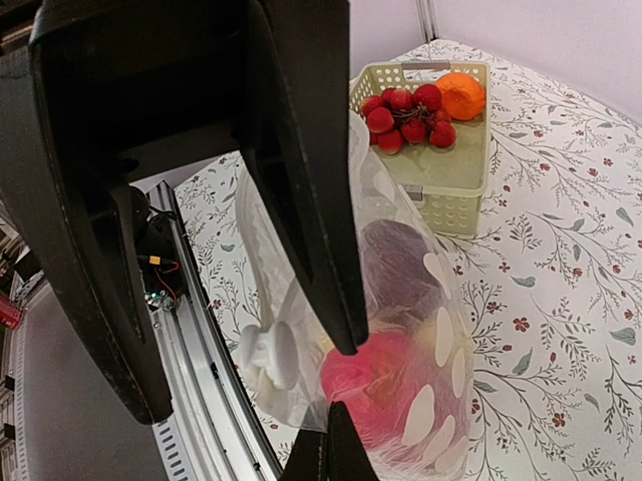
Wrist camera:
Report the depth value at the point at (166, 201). 0.609 m.
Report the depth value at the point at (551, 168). 0.389 m.
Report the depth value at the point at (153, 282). 0.466 m.
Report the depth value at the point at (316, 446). 0.068 m.
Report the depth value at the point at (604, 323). 0.260 m.
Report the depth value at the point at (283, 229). 0.089 m.
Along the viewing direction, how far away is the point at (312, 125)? 0.061 m.
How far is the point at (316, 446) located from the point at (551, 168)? 0.470 m.
